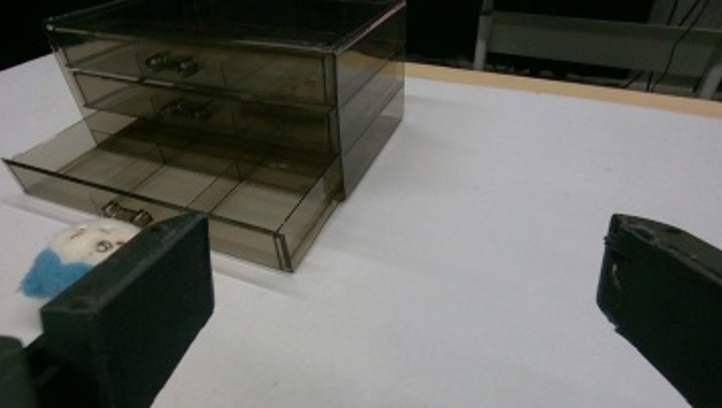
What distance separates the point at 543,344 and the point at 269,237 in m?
0.148

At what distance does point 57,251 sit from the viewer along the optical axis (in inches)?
8.86

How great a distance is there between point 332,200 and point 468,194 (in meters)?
0.095

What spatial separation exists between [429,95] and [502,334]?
27.9cm

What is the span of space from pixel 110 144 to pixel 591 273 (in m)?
0.378

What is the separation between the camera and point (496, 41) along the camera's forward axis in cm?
159.7

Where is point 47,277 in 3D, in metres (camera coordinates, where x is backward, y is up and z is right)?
(-0.219, -0.037, -0.156)

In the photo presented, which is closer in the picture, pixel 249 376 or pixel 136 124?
pixel 249 376

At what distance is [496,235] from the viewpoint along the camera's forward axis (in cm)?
27.4

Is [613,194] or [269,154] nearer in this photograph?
[613,194]

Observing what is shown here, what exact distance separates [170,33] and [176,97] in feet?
0.144

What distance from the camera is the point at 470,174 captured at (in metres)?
0.326

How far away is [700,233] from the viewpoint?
0.268 meters

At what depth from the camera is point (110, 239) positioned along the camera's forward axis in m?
0.232

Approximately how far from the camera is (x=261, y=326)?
8.85 inches

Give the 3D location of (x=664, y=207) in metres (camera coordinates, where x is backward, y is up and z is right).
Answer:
(-0.289, -0.002, 0.202)

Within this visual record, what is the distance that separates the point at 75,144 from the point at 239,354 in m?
0.247

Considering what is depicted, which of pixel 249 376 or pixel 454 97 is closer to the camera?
pixel 249 376

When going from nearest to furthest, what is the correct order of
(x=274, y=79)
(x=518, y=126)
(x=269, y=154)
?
(x=274, y=79) → (x=269, y=154) → (x=518, y=126)

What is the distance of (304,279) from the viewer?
25.0 cm

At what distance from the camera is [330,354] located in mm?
211

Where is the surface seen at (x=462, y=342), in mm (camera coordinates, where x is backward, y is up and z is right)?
(-214, -68, 49)

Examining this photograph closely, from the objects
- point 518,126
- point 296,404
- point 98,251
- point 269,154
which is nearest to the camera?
point 296,404
